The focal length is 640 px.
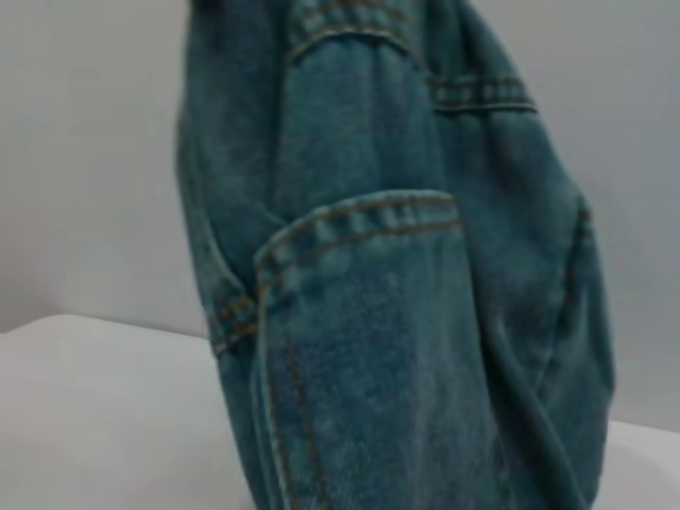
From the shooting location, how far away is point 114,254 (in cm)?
58.5

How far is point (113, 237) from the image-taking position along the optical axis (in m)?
0.58

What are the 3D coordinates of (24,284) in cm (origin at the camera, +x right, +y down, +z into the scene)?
(-33.1, 2.8, 66.8)

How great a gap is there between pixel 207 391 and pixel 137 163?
19.4 cm

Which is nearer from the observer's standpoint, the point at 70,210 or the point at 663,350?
the point at 663,350

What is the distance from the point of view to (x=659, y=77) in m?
0.31

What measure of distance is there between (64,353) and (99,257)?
0.298ft

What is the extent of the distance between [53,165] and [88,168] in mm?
43

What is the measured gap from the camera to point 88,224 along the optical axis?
0.59m

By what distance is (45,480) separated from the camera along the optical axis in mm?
400

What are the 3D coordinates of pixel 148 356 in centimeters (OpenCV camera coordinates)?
(-17.1, 8.6, 55.5)

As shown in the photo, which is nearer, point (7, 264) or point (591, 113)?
point (591, 113)

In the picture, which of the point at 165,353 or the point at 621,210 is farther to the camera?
the point at 165,353

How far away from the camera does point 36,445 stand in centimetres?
44.1

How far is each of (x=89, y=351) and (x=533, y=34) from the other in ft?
1.50

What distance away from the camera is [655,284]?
34.1 cm

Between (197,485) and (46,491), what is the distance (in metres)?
0.10

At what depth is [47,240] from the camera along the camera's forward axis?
24.50 inches

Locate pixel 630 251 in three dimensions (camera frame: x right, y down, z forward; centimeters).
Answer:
(14.9, -0.3, 34.0)

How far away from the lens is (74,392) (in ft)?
1.67

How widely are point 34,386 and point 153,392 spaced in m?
0.12
